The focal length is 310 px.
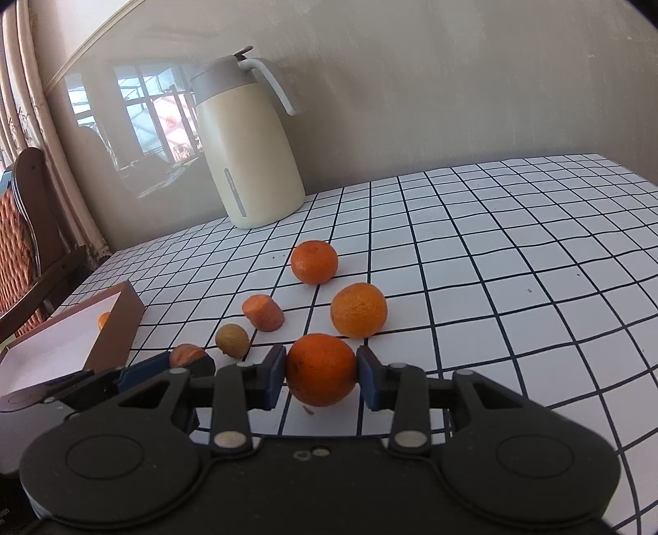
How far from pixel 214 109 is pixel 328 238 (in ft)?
0.836

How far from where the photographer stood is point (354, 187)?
497mm

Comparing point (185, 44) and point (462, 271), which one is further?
point (185, 44)

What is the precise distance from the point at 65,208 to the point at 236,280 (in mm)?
685

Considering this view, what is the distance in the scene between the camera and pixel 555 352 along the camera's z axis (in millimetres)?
144

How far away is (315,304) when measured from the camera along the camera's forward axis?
0.855 ft

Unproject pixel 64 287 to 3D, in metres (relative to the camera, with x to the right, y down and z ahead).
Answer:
(-0.659, 0.017, 0.579)

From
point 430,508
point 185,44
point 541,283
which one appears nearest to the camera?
point 430,508

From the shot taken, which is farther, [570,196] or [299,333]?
[570,196]

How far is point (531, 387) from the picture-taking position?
0.441 ft

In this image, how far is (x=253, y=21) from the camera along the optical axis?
38.7cm

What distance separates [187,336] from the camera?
27.4 cm

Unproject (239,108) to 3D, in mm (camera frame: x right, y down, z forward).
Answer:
(-117, -242, 375)

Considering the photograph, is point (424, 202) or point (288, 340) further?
point (424, 202)

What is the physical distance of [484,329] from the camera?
0.182m

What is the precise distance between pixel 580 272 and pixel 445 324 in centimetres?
13.2

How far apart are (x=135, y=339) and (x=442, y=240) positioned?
347mm

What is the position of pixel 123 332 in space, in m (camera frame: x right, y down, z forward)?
(-0.215, 0.057, 0.280)

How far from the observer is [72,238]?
0.641 metres

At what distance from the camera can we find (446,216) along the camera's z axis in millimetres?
325

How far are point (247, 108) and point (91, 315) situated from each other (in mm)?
360

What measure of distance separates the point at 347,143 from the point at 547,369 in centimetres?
46.9

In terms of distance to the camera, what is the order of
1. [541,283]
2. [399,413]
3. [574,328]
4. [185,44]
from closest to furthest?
[399,413], [574,328], [541,283], [185,44]
